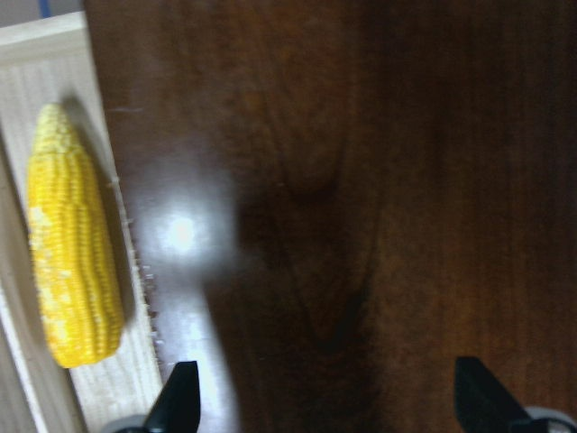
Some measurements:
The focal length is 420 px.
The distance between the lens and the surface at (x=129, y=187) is 18 cm.
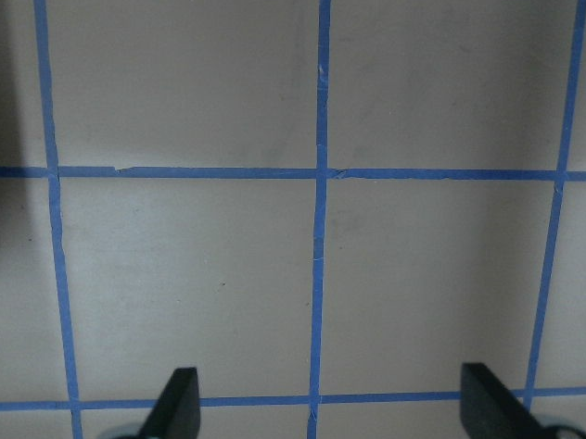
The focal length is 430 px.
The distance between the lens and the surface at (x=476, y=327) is 47 cm.
